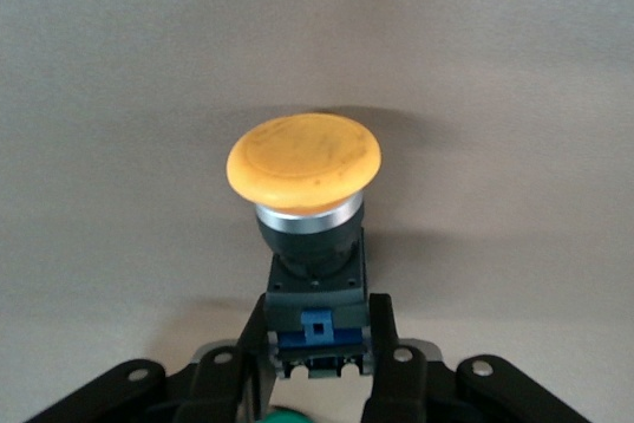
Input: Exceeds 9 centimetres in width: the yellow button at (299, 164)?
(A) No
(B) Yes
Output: (A) No
